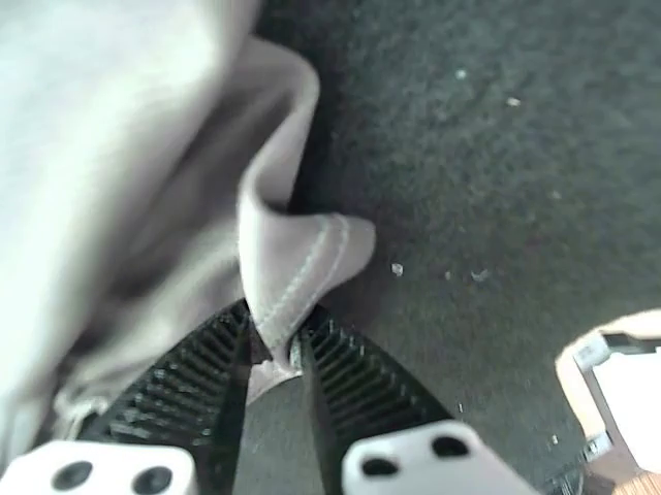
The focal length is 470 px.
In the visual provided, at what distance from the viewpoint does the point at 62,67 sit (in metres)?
0.09

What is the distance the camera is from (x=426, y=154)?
4.33 inches

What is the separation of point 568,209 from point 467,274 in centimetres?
3.0

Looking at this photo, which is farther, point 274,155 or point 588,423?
point 588,423

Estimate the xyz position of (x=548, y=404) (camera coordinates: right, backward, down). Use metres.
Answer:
(0.075, -0.154, 0.053)

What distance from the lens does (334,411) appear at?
0.299 feet

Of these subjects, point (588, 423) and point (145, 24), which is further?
point (588, 423)

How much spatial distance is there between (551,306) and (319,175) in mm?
77

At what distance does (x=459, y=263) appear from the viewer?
126 millimetres

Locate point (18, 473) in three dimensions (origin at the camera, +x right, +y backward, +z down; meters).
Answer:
(-0.046, -0.071, 0.035)

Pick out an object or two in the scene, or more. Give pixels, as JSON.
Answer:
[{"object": "grey shirt", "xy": [298, 268]}]

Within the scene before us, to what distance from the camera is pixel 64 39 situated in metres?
0.09

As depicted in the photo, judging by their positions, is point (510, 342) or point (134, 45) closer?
point (134, 45)

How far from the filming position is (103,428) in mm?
83

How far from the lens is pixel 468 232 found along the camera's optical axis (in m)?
0.12

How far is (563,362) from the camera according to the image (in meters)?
0.14

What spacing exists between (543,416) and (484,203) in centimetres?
8.6

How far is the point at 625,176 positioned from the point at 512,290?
0.04 meters
